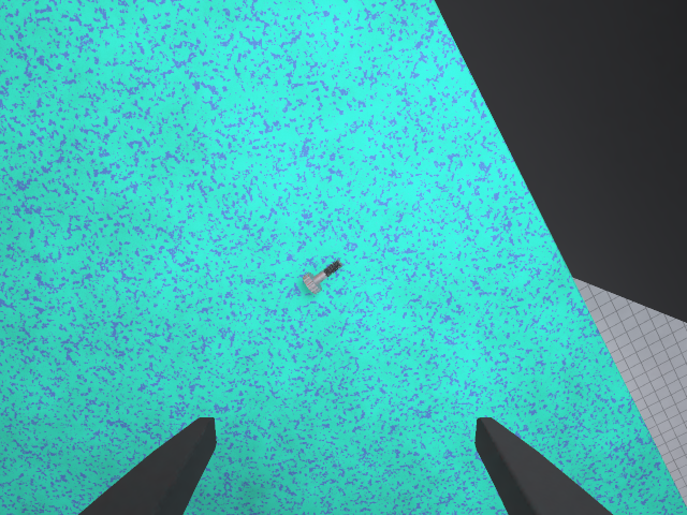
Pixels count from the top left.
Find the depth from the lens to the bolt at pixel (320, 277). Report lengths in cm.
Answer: 28.8 cm
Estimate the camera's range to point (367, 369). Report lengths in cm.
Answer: 32.2 cm
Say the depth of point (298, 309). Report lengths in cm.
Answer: 30.8 cm
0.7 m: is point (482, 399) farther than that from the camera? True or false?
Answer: false
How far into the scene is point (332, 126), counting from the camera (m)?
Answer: 0.276 m
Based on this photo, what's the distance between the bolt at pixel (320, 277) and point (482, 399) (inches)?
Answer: 7.8 in
